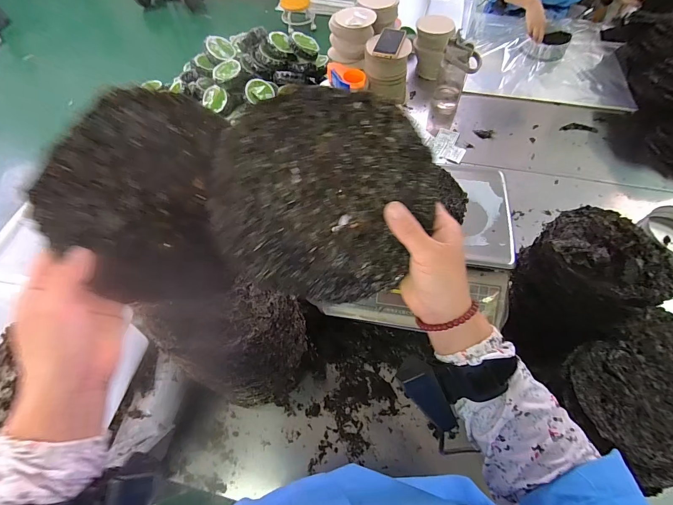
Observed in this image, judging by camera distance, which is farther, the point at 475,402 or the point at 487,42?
the point at 487,42

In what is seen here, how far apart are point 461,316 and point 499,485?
17.2 centimetres

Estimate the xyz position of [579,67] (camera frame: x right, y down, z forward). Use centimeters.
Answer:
(110.9, -84.3, 145.0)

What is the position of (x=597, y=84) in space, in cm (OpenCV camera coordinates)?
(110.4, -70.9, 134.3)

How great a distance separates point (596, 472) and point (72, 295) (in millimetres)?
441

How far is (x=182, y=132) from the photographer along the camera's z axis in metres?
0.294

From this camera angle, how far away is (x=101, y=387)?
0.256 m

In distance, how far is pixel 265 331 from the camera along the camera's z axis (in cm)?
41.7

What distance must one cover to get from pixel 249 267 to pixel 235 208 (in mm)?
54

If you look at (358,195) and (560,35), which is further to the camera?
(560,35)

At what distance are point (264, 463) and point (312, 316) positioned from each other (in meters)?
0.318

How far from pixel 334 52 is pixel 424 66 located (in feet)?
1.298

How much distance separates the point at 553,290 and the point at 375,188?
48.4 centimetres

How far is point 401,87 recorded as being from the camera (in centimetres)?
116.5

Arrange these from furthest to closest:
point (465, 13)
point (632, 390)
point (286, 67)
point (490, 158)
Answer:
1. point (286, 67)
2. point (465, 13)
3. point (490, 158)
4. point (632, 390)

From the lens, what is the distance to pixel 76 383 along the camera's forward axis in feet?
0.784

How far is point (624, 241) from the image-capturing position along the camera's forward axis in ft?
1.673

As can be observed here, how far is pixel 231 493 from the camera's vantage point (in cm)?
64.6

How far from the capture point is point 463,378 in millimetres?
291

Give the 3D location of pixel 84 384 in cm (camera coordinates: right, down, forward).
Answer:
(-18.7, 9.8, 24.4)

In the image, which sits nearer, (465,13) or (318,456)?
(318,456)

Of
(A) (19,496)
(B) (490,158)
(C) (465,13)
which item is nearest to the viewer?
(A) (19,496)

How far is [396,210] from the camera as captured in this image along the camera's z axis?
0.285m
